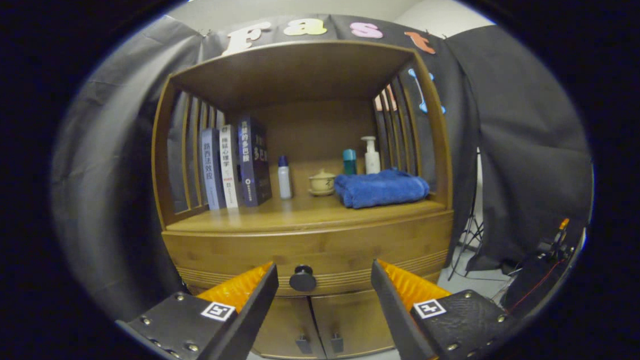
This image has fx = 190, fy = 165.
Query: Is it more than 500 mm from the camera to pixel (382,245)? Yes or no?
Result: no
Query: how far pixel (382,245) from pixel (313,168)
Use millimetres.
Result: 412 mm
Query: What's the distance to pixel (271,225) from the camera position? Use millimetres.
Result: 273 mm
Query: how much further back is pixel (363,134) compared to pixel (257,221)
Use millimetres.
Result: 325 mm
